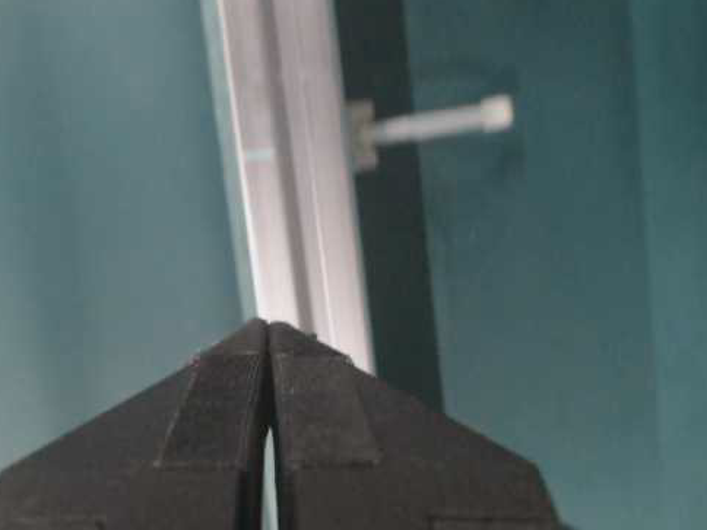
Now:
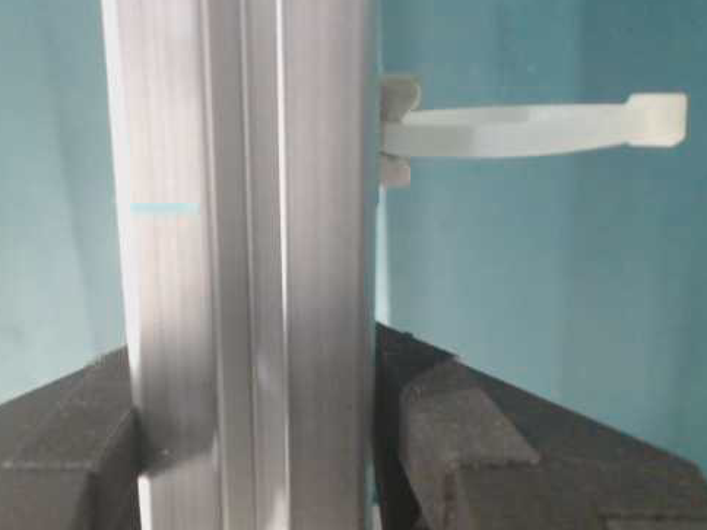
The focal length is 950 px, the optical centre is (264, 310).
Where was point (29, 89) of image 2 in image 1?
out of view
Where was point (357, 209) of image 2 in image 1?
moved
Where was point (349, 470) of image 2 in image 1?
moved
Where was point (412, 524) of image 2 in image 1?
on the gripper
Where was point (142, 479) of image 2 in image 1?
moved
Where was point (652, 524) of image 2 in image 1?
on the gripper
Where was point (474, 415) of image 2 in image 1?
on the gripper
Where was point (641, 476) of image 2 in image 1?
on the gripper
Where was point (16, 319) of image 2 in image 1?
out of view
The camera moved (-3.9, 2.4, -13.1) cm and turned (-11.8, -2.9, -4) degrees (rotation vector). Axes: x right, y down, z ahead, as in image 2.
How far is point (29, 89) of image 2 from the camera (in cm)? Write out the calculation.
Match in image 1: out of view, so can't triangulate
Depth ≈ 40.9 cm
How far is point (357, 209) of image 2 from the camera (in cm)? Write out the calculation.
Match in image 1: it moved, so can't triangulate
Depth ≈ 10.5 cm
